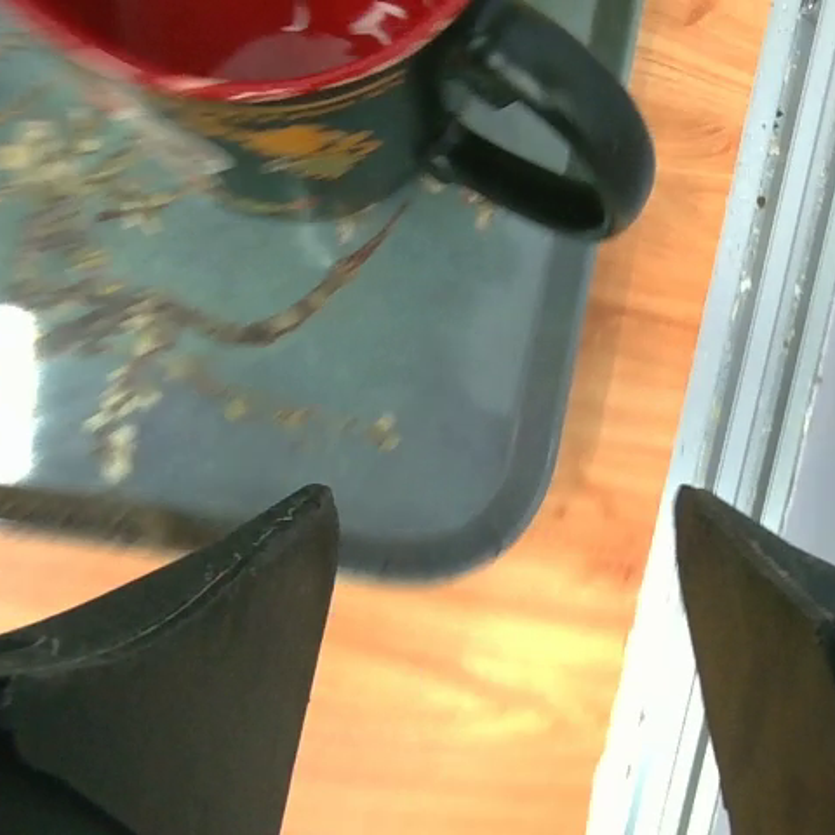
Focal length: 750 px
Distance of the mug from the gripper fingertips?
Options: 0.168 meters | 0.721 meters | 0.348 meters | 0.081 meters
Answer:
0.081 meters
